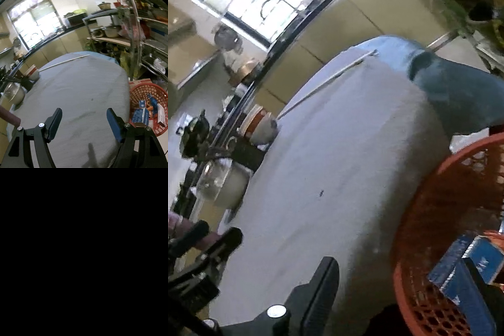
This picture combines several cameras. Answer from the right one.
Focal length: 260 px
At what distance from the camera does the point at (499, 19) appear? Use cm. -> I'd estimate 55.3 cm.
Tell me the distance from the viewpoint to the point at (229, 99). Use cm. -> 192.0 cm.
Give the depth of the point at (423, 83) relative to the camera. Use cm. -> 31.3 cm.
